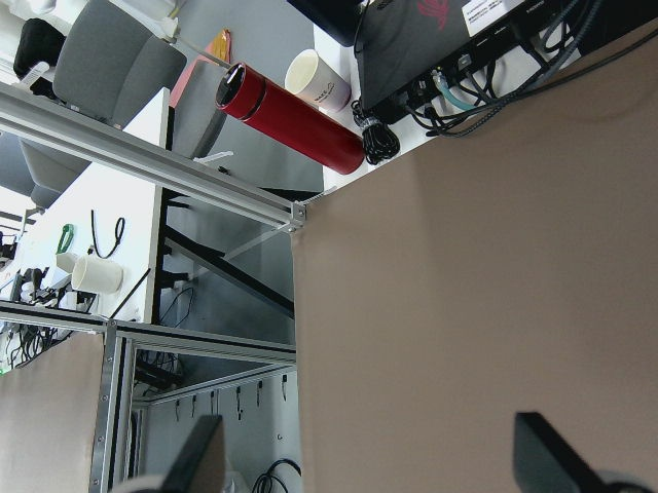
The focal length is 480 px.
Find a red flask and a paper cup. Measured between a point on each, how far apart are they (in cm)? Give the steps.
Red flask: at (292, 119), depth ≈ 66.9 cm
Paper cup: at (315, 79), depth ≈ 75.3 cm
Offset in the image plane ≈ 9.1 cm
Depth offset = 75.3 − 66.9 = 8.4 cm
Straight-line distance = √(offset in the image plane² + depth offset²) = √(9.1² + 8.4²) = 12.4 cm
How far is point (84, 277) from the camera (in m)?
1.198
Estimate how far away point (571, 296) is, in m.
0.420
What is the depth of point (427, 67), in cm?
57.7
